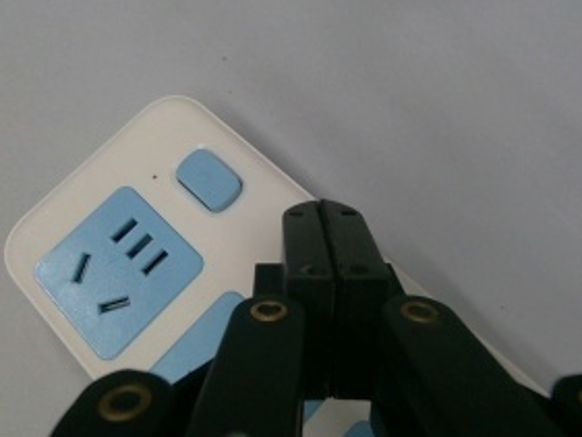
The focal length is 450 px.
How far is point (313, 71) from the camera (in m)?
0.162
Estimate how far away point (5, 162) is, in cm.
16.3
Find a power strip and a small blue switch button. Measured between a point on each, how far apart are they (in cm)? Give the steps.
Power strip: at (139, 243), depth ≈ 11.5 cm
Small blue switch button: at (208, 179), depth ≈ 11.8 cm
Difference in the image plane ≈ 2.4 cm
Depth difference = 11.8 - 11.5 = 0.3 cm
Distance = sqrt(difference in the image plane^2 + depth difference^2) = sqrt(2.4^2 + 0.3^2) = 2.4 cm
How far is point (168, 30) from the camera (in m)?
0.175
